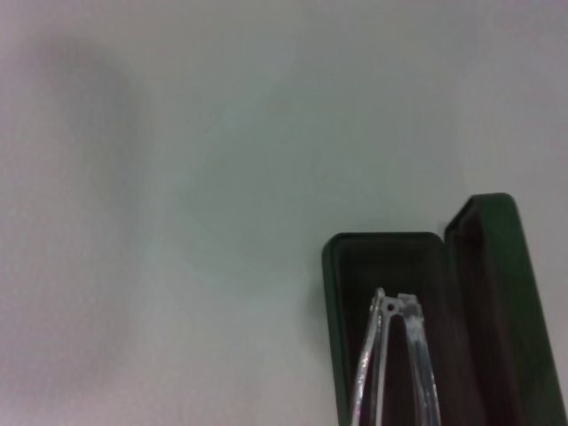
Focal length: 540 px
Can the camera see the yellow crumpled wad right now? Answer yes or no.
No
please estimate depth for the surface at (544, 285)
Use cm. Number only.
29.6
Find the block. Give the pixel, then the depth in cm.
Not found
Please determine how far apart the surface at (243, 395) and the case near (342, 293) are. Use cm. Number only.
6.4
